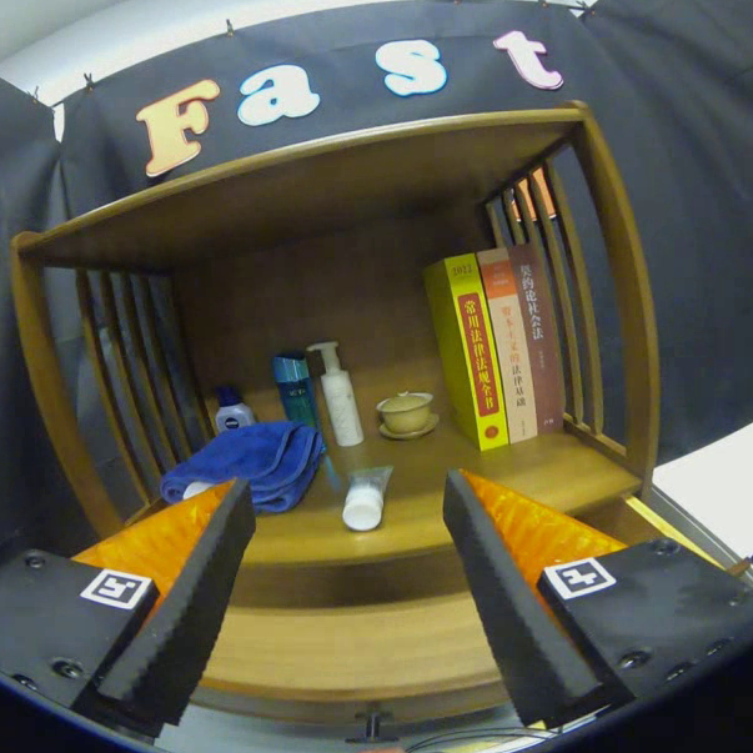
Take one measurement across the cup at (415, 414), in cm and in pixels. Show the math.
Real size ≈ 8.8 cm
Edges: (378, 418), (438, 413)
Apparent size = √((438 − 378)² + (418 − 413)²) = 60 px
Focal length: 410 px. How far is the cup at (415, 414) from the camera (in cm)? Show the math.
Distance = focal length × real size ÷ apparent size = 410 × 8.8 ÷ 60 = 60.1 cm
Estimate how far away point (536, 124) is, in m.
0.278
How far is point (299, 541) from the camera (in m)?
0.350
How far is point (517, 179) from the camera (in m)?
0.442
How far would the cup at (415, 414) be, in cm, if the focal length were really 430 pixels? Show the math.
Distance = focal length × real size ÷ apparent size = 430 × 8.8 ÷ 60 = 63.1 cm
